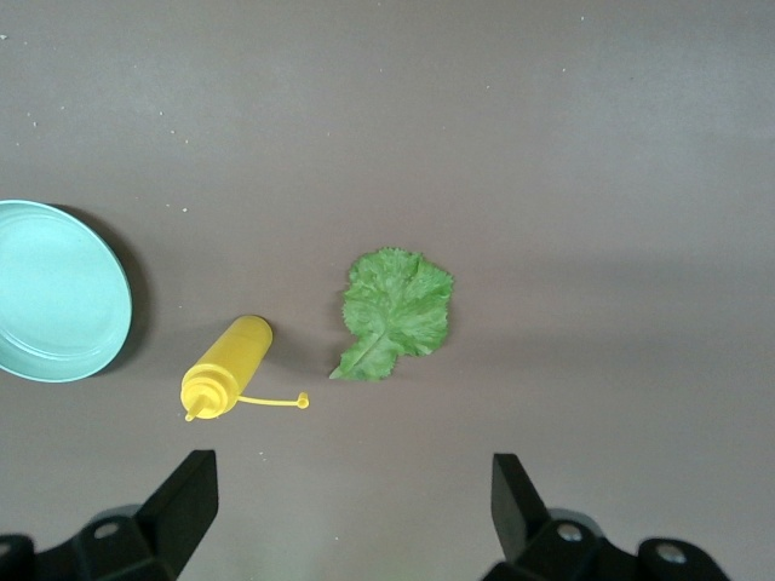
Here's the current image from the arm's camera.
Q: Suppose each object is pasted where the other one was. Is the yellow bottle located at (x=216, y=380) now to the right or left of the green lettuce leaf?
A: Right.
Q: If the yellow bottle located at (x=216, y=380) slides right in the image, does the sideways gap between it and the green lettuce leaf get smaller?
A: Yes.
